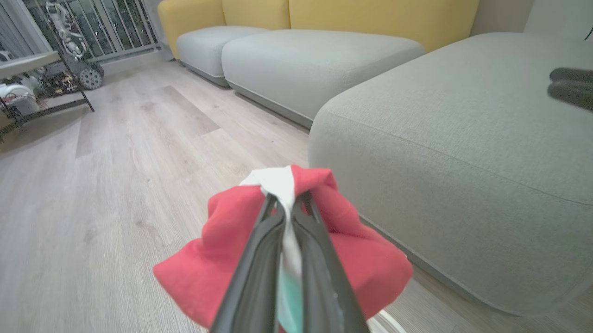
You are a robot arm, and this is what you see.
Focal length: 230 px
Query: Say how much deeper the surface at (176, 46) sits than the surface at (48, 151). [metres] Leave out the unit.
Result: 1.25
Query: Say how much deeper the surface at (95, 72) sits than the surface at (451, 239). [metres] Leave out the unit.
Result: 2.03
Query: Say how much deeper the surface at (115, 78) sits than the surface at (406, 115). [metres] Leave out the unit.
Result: 2.23
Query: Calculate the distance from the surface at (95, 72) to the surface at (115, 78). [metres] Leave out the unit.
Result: 0.26
